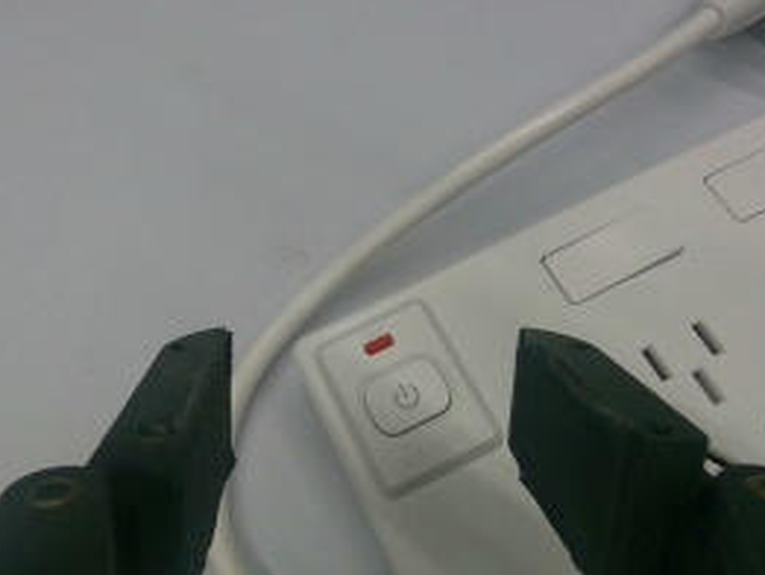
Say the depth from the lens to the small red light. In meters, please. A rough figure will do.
0.14 metres.
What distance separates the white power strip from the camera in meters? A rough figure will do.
0.14 metres.
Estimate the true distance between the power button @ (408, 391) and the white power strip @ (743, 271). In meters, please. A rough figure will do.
0.08 metres.
